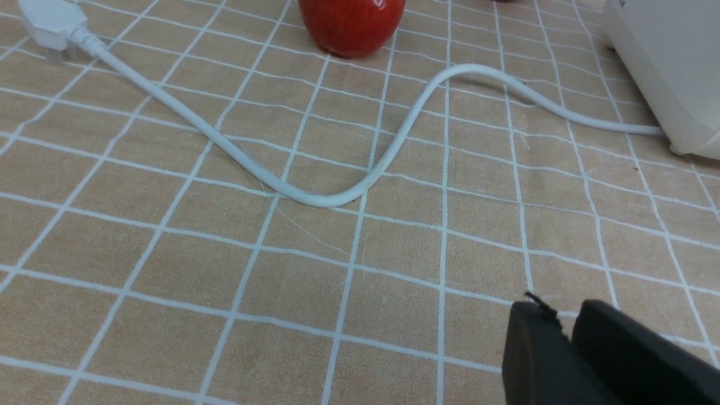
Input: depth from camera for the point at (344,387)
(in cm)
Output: The depth is 20.5 cm.
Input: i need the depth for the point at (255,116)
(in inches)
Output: I'd estimate 12.3 in.
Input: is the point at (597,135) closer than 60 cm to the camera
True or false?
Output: True.
